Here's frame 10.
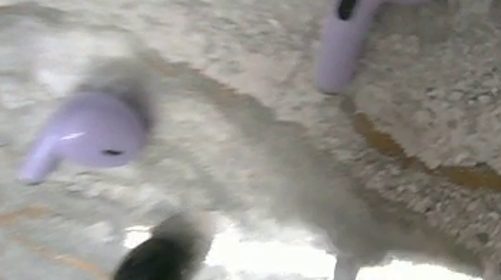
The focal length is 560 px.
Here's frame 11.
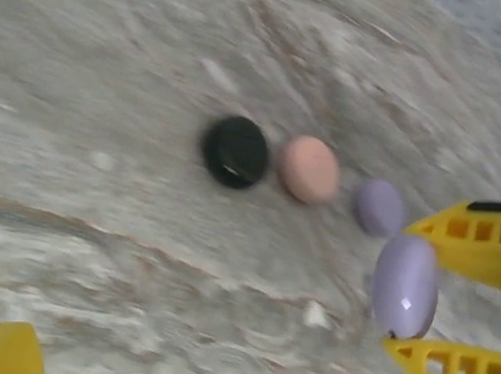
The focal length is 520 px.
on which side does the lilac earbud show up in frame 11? right
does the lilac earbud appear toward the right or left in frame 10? left
